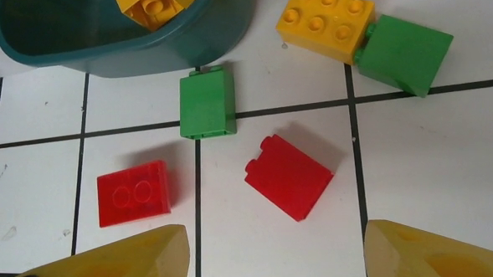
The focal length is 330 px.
> If a cloth were dragged sideways across the view toward the left, which would be the final one it met, the flat red brick located at (134, 192) or the tilted red brick located at (289, 175)?
the flat red brick
> Swiping on a touchscreen showing this image from the flat red brick located at (134, 192) straight over to the orange six-stud brick located at (327, 21), would the swipe go left or right?
right
> If this photo were flipped left to right, would the tilted red brick located at (289, 175) appear to the left or right of the green brick located at (207, 105)?
left
> Drawing a vertical line through the orange six-stud brick located at (327, 21), how many of the green brick located at (207, 105) and the orange six-stud brick located at (327, 21) lie strictly to its left in the picture: one or none?
one
